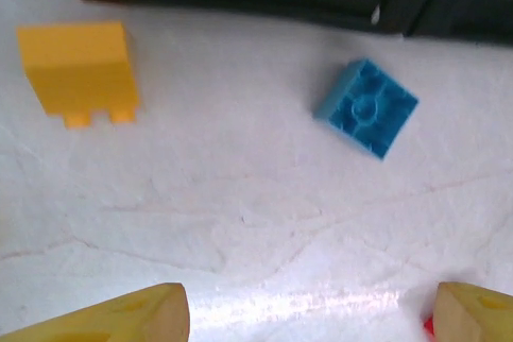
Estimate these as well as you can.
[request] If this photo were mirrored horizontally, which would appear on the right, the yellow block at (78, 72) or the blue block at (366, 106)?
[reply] the yellow block
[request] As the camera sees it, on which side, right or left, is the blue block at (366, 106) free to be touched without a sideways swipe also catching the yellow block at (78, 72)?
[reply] right
